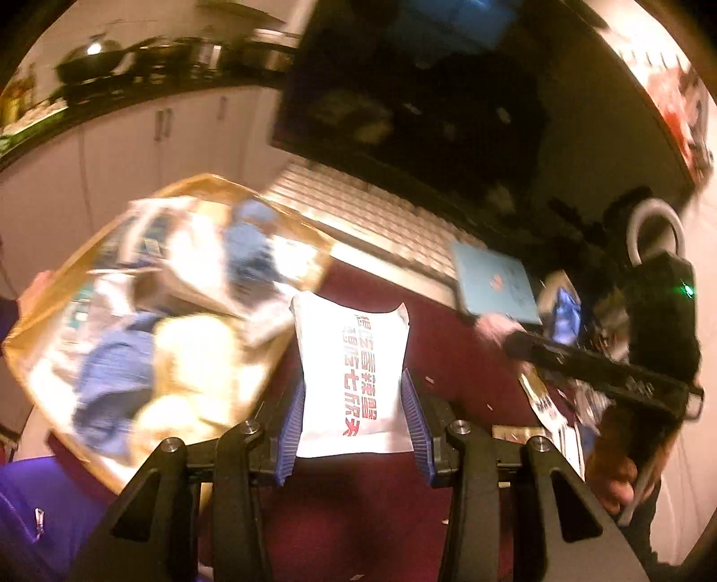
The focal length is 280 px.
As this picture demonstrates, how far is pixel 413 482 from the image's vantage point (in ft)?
0.60

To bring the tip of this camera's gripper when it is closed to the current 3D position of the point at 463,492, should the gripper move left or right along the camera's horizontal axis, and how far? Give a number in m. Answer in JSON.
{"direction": "right", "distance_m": 0.026}

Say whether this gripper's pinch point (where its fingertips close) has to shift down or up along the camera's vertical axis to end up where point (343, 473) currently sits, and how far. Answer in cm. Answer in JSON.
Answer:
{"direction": "down", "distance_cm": 9.0}

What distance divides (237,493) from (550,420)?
1.273 feet

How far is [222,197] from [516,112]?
0.40 m

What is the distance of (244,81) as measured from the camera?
0.99 metres

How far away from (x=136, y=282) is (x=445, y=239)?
38.8cm

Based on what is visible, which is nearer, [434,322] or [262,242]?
[262,242]

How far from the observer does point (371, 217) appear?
1.186 feet

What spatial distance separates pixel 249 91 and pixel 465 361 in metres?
1.60

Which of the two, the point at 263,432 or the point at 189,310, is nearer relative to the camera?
the point at 263,432

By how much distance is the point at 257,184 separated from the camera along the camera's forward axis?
1.57m

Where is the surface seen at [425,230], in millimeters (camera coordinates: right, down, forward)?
(102, -104, 387)

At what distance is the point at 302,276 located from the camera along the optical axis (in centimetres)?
23.2

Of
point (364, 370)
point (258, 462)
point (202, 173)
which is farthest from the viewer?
point (202, 173)

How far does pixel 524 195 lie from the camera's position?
353 mm

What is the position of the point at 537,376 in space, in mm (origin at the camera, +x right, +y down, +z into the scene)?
(269, 112, 333)

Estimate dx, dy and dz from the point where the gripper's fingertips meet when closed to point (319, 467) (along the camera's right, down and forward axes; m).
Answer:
(-0.026, 0.083, 0.038)

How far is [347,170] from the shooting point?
39.5 cm

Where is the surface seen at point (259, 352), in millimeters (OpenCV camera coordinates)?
(-66, 34, 177)

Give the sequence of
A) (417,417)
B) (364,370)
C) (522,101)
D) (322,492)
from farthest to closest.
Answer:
(522,101)
(322,492)
(364,370)
(417,417)

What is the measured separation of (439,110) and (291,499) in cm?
44.8

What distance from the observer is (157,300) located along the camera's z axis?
0.531 ft

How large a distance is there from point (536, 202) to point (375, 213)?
268 millimetres

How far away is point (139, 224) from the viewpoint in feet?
0.53

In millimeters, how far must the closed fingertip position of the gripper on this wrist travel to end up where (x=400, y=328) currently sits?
31
